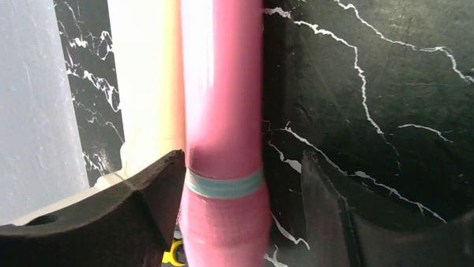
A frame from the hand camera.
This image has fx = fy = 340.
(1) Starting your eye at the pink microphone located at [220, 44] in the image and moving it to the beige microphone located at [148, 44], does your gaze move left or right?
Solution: left
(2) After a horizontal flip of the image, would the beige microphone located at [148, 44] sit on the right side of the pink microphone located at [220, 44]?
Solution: yes
